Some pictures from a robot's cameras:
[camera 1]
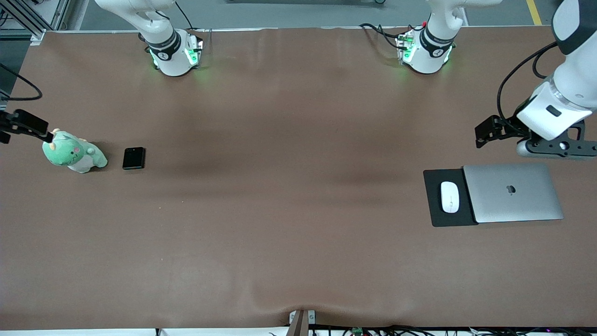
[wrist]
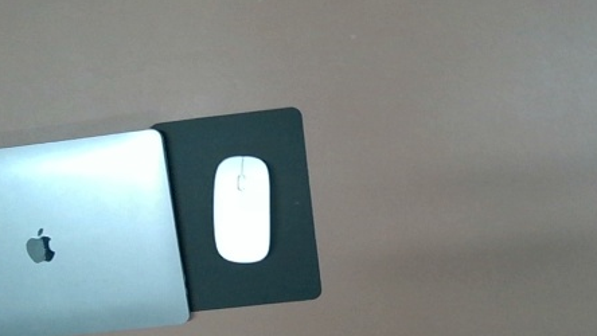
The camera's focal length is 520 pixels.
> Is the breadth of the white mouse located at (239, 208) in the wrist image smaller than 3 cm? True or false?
False
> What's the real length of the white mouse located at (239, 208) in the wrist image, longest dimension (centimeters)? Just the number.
11.2
